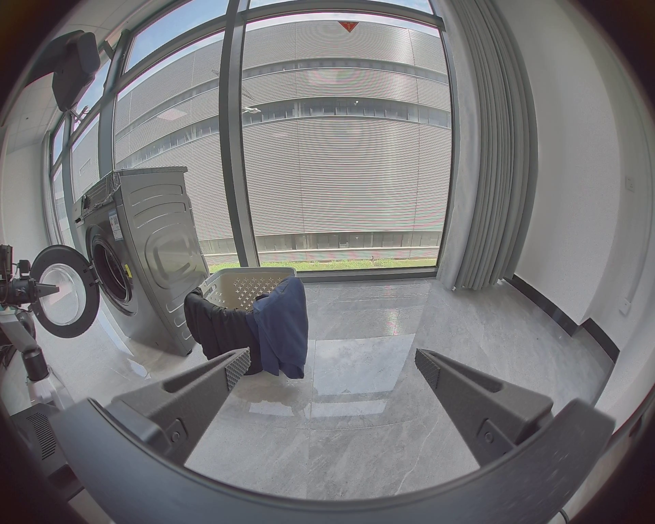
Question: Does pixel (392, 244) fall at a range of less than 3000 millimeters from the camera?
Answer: yes

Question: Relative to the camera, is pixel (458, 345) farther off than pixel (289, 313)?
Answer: yes

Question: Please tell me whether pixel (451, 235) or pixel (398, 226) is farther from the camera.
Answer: The farther one is pixel (398, 226).

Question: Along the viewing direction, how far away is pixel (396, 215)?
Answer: It's roughly 1180 millimeters from the lens.

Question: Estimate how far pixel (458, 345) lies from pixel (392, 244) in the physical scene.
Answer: Around 813 millimeters.

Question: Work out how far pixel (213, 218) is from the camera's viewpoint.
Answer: Around 1138 millimeters.

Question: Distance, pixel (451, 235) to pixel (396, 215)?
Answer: Roughly 397 millimeters in a straight line.

